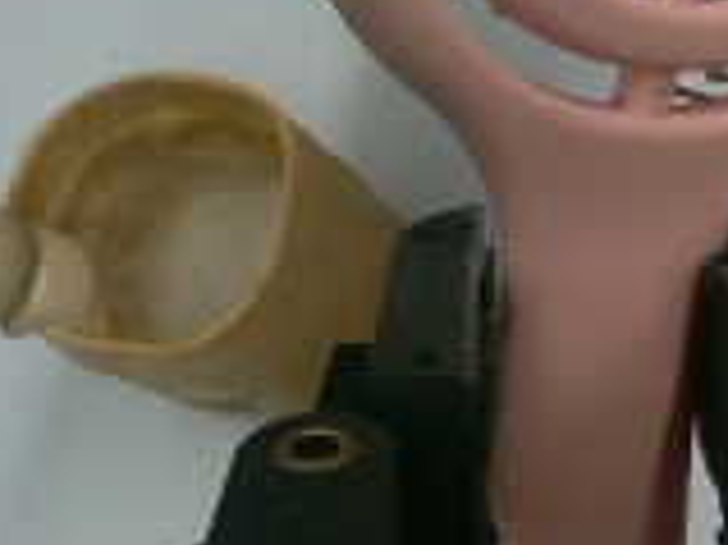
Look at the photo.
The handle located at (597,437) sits 8.6 cm from the camera.
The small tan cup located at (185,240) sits 27.7 cm from the camera.
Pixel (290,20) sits 32.8 cm from the camera.
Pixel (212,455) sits 28.9 cm from the camera.
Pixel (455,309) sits 8.2 cm from the camera.
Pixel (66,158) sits 25.0 cm from the camera.
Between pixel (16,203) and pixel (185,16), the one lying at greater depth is pixel (185,16).
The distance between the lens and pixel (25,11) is 37.8 cm.
